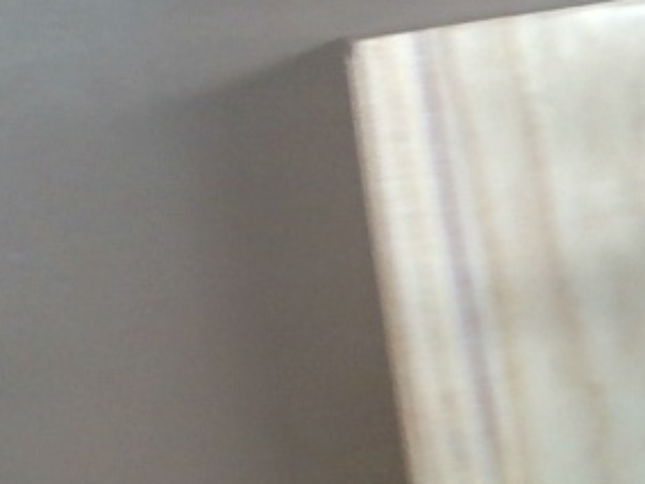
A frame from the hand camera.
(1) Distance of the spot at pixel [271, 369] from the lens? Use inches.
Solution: 25.0 inches.
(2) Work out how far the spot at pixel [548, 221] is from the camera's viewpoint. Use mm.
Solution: 395 millimetres.
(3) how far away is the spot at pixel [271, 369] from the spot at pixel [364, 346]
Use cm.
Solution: 6.9 centimetres.
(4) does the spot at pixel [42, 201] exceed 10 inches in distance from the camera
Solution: Yes.
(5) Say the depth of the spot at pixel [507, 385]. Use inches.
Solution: 16.3 inches.
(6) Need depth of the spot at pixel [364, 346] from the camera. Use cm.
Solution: 63.2 centimetres.
